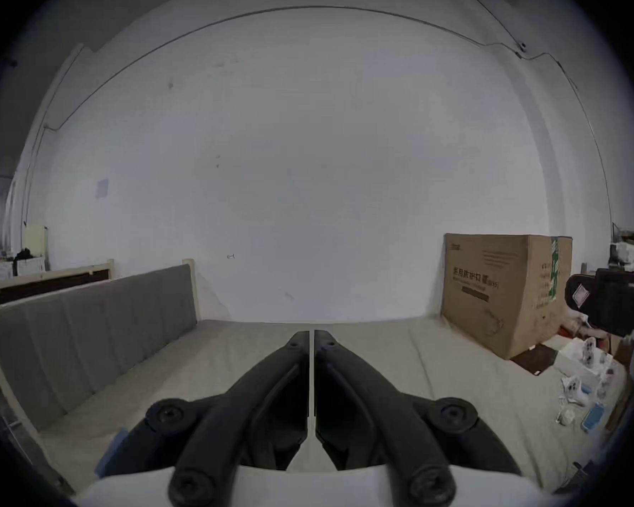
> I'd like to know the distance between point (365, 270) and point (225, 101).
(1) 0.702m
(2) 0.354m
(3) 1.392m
3
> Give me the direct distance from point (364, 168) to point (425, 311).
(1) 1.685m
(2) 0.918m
2
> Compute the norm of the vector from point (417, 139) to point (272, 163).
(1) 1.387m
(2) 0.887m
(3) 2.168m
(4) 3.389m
2
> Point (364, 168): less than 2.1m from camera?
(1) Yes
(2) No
1
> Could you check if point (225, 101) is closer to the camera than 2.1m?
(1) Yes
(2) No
1
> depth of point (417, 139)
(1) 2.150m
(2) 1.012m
2
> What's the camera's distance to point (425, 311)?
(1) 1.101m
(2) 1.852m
1
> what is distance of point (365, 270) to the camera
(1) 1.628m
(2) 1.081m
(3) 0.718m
2
